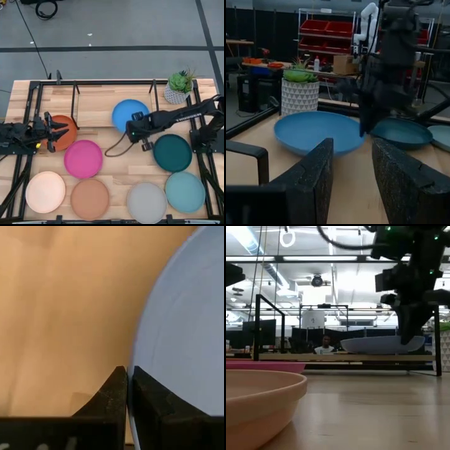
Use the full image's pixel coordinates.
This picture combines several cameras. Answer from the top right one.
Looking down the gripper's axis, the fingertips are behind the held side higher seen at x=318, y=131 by 36 cm.
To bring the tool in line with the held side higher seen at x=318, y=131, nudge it left.
